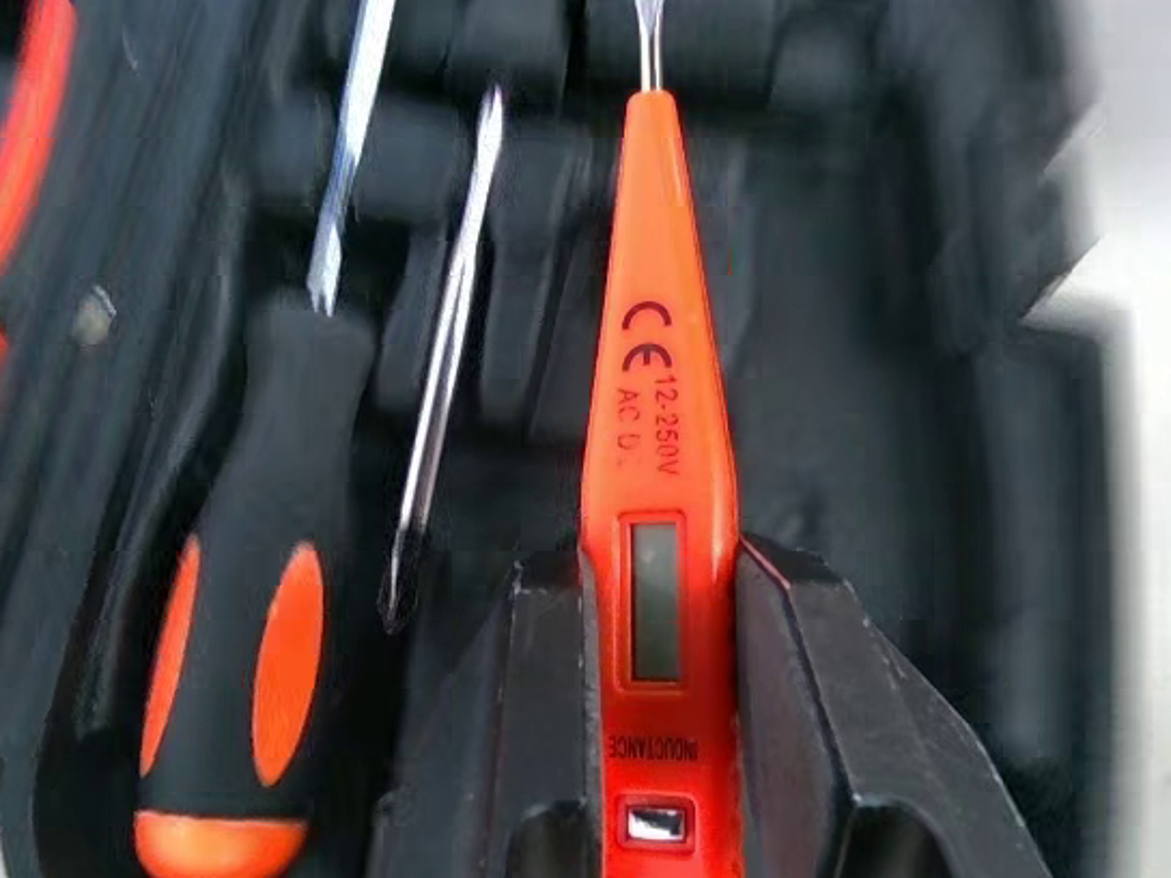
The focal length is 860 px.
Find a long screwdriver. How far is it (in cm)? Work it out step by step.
Pixel: (659, 489)
Edges: (583, 507), (738, 504)
Size in the image = sqrt((738 - 583)**2 + (507 - 504)**2) = 155 px
True size ~ 1.7 cm
Distance from the camera = focal length * true size / size in the image = 860 * 1.7 / 155 = 9.4 cm
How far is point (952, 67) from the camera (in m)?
0.145
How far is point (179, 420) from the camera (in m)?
0.119
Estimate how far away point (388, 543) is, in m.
0.128
